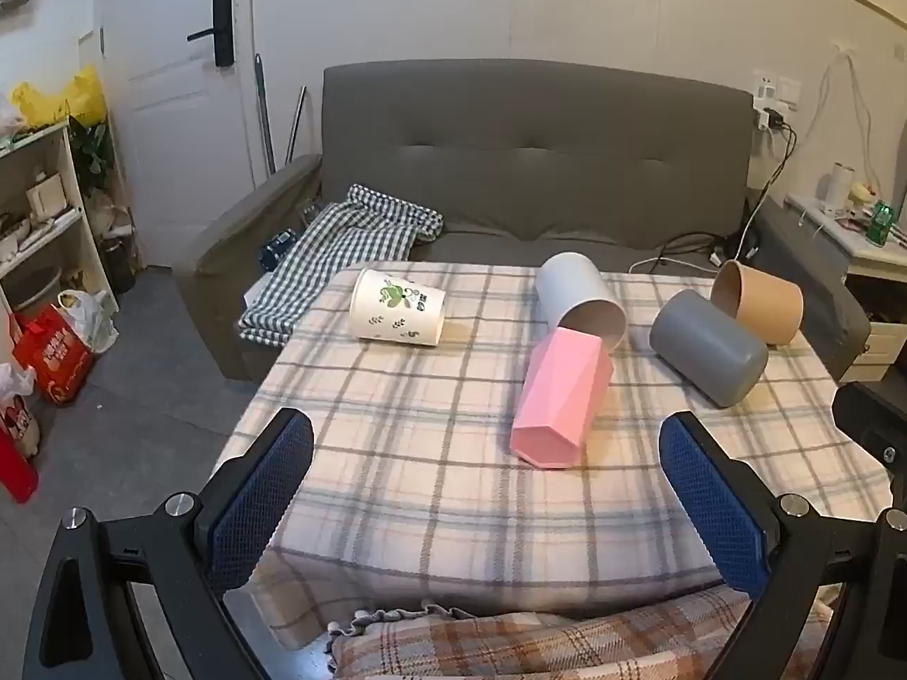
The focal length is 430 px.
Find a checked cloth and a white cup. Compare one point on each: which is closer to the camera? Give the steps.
Checked cloth: at (369, 225), depth ≈ 100.2 cm
White cup: at (389, 307), depth ≈ 38.3 cm
Comparison: 38.3 < 100.2
Closer: white cup
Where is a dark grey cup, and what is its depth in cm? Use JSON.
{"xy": [697, 338], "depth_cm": 34.5}
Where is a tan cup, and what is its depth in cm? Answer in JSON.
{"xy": [759, 301], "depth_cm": 37.5}
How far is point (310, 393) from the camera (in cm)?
35.2
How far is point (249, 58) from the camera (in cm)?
108.0
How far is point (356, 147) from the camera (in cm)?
108.0
